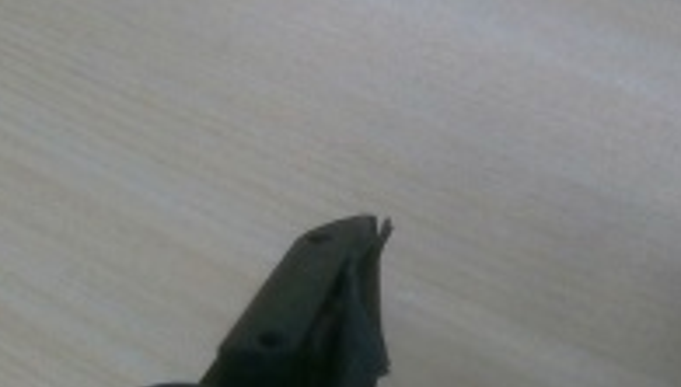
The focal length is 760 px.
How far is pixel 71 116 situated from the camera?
6.55 inches

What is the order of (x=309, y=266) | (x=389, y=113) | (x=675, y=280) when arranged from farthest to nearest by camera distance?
(x=389, y=113) > (x=675, y=280) > (x=309, y=266)

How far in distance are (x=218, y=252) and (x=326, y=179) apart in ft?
0.08

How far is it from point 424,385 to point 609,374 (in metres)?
0.03

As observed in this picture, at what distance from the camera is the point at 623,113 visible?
122 mm

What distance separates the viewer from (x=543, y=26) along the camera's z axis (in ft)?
0.43

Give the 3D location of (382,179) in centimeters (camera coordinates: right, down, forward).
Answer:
(0.8, -0.2, 13.8)

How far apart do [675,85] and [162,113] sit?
97mm

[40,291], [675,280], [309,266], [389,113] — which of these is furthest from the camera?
[40,291]

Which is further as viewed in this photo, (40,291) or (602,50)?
(40,291)

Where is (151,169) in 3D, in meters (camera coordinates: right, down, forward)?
(-0.035, -0.005, 0.157)

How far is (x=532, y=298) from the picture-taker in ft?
0.41

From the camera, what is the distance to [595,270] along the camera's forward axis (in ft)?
0.39

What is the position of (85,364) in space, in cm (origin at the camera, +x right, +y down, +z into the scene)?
(-4.7, 3.3, 15.5)

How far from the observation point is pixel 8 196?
16.9 cm

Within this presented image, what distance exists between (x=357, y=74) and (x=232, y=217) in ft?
0.12

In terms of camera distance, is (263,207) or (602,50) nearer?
(602,50)

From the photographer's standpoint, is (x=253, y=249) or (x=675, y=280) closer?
(x=675, y=280)

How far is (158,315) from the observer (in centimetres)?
15.1

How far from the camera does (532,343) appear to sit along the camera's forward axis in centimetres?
12.2

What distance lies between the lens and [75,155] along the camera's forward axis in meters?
0.17

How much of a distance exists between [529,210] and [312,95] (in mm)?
47

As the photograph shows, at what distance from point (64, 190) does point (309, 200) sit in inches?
2.07
